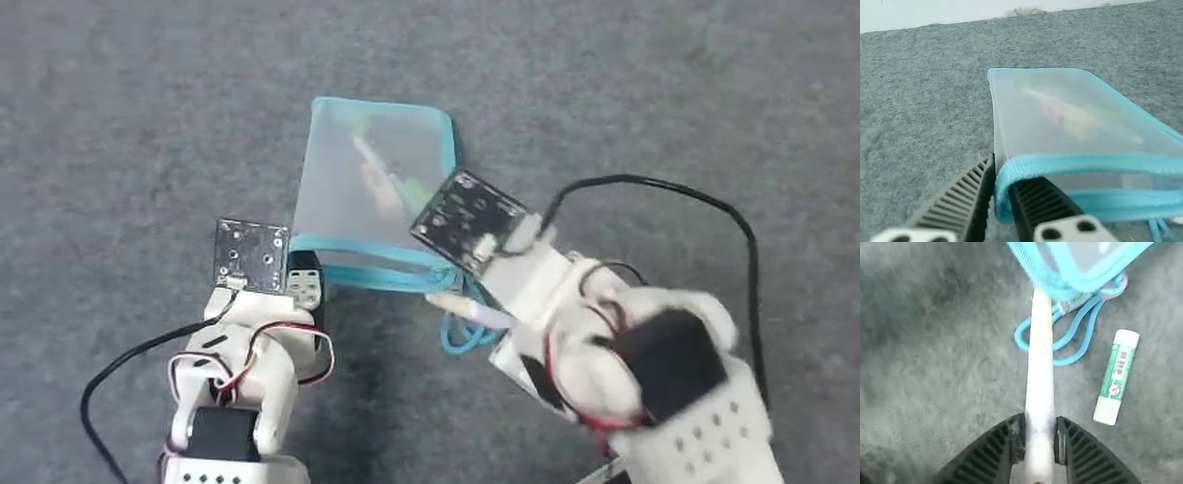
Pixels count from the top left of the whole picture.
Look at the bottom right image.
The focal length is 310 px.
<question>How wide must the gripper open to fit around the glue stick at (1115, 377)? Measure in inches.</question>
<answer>0.8 inches.</answer>
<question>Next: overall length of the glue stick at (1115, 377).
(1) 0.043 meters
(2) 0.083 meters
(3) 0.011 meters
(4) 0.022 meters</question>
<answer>2</answer>
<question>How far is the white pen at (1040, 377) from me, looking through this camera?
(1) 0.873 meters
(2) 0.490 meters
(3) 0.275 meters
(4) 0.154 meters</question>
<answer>4</answer>
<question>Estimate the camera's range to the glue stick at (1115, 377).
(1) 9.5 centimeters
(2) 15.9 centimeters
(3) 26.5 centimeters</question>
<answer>3</answer>
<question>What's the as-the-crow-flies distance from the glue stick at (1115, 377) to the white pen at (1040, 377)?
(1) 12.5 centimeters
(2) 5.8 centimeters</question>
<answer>1</answer>
